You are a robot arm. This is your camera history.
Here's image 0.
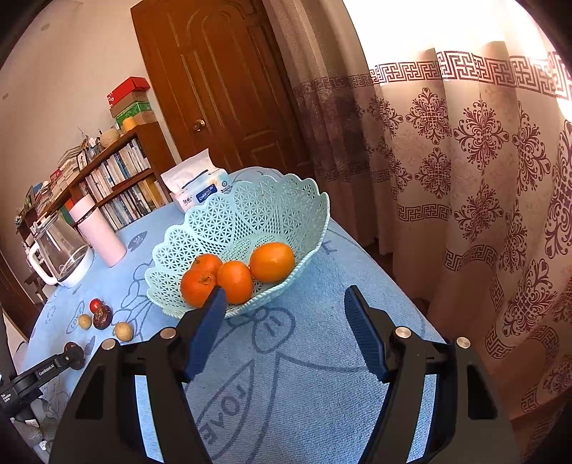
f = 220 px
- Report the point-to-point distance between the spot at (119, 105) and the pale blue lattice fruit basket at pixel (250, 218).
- 129.9 centimeters.
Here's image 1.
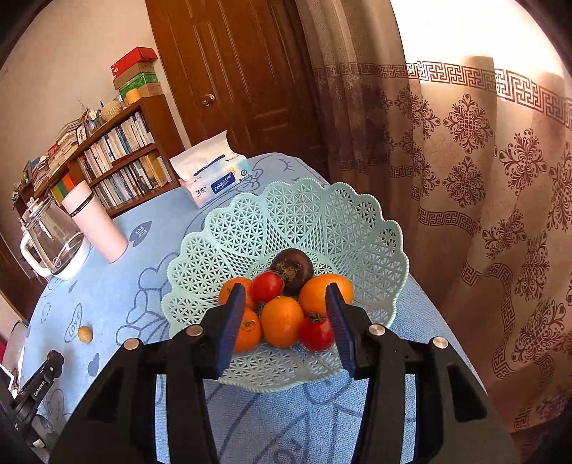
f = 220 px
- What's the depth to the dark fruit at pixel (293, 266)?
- 19.4 centimeters.
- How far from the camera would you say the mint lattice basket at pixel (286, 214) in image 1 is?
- 25.8 centimeters.
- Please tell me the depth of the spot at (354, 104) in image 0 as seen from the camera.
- 74.0 centimeters.
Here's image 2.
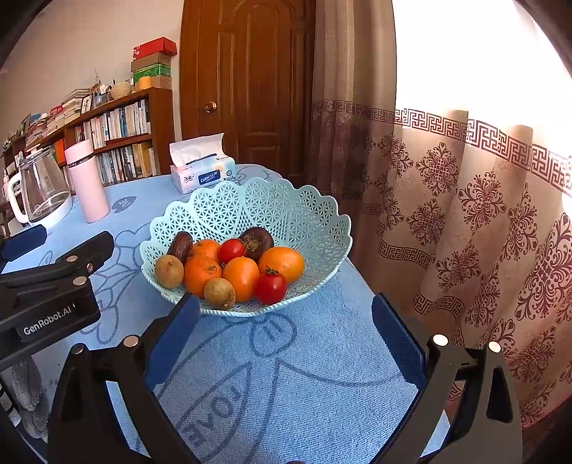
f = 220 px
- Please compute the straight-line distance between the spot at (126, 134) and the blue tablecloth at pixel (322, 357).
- 142.3 centimeters.
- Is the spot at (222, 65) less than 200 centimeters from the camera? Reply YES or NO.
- YES.
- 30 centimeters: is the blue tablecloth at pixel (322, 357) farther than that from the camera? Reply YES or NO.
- NO.
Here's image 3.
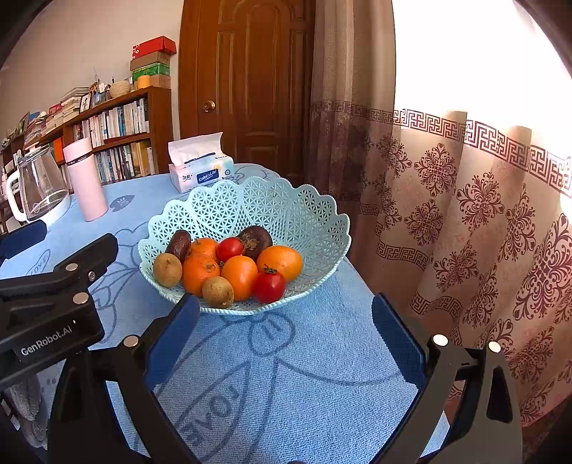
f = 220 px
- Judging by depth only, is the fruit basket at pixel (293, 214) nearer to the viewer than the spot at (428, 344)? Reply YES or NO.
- NO.
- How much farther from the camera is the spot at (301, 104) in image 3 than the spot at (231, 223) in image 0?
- 79.5 centimeters.
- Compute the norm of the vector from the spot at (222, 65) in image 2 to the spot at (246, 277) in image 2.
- 129.9 centimeters.
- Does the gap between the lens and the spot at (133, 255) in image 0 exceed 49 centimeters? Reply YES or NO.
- NO.
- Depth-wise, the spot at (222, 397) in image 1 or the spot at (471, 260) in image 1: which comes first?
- The spot at (222, 397) in image 1.
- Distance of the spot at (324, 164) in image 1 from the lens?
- 124.7 centimeters.
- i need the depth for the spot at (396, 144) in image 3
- 57.6 centimeters.
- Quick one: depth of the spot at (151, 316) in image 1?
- 21.8 centimeters.
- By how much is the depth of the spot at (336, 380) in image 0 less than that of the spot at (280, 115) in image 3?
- 101.0 centimeters.
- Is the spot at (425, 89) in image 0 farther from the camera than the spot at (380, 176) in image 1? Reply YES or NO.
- NO.
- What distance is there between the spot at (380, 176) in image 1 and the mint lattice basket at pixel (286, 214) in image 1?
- 73.2 centimeters.
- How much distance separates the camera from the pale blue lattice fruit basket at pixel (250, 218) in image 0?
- 30.5 centimeters.
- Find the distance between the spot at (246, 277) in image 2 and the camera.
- 18.4 centimeters.
